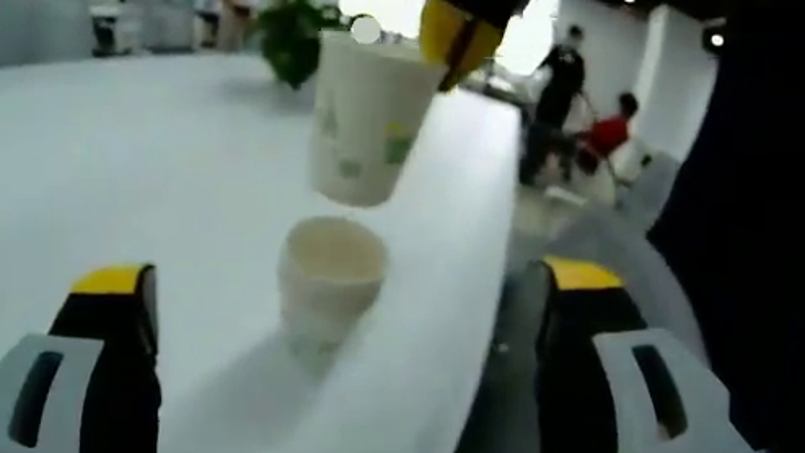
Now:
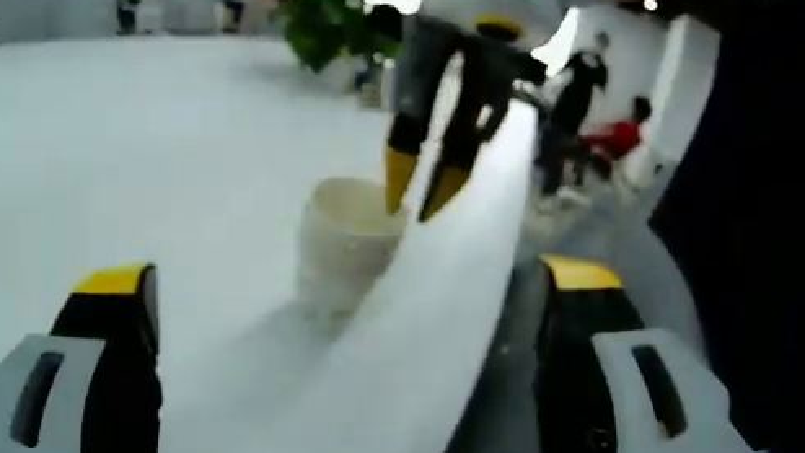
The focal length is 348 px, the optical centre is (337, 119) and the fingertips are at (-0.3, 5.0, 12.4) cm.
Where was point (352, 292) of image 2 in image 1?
[340, 325]
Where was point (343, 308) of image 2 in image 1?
[332, 341]
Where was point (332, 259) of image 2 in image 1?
[319, 293]
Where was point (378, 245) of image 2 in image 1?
[361, 279]
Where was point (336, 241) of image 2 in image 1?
[321, 280]
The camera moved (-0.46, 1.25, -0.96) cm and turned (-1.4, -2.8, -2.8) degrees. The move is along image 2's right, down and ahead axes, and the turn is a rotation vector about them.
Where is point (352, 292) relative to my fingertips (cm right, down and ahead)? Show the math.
In image 1: (340, 325)
Lens distortion: too large to triangulate
Depth ~ 22.1 cm
Right of the camera ~ 1.1 cm
Down from the camera ~ 12.1 cm
From the fingertips = (right, down, depth) - fingertips = (1.1, 12.1, 22.1) - (-0.3, 5.0, 12.4) = (1.4, 7.1, 9.7) cm
If I closed now, would that point be between the fingertips? no
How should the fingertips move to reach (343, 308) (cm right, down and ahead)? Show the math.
In image 1: (332, 341)
Lens distortion: too large to triangulate
Depth ~ 23.1 cm
Right of the camera ~ 0.4 cm
Down from the camera ~ 14.1 cm
From the fingertips = (right, down, depth) - fingertips = (0.4, 14.1, 23.1) - (-0.3, 5.0, 12.4) = (0.7, 9.1, 10.7) cm
If I closed now, would that point be between the fingertips? no
